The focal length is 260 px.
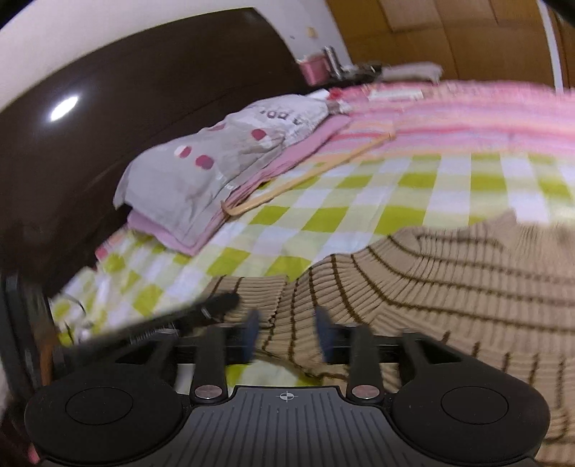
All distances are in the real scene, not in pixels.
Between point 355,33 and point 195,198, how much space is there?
6.927ft

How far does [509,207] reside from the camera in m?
0.250

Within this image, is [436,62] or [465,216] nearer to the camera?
[465,216]

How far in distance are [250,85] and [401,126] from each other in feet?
2.290

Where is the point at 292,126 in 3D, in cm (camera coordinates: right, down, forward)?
(1.3, -32.0, 65.4)

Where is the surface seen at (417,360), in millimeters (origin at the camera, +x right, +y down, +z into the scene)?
(37, 32, 66)

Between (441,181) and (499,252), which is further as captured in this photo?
(441,181)

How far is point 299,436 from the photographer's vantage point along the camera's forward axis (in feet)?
0.142

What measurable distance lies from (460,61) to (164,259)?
7.204 ft

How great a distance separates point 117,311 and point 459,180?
24.15 inches

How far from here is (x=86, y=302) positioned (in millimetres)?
479

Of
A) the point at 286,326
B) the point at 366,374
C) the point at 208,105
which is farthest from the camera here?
the point at 208,105

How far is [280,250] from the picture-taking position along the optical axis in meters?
0.366

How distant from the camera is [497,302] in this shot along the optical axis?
17.7 cm

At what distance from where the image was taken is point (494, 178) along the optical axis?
11.96 inches

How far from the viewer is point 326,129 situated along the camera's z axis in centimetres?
69.9

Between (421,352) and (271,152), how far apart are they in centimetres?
60.2

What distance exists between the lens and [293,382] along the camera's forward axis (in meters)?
0.218

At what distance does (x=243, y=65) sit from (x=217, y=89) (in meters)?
0.206

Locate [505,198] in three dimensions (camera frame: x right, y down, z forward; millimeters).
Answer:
(287, -66, 265)

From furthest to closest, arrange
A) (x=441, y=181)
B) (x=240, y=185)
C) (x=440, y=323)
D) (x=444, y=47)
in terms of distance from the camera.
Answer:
(x=444, y=47) > (x=240, y=185) > (x=441, y=181) > (x=440, y=323)

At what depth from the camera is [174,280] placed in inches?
16.47

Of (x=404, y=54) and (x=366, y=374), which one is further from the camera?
(x=404, y=54)
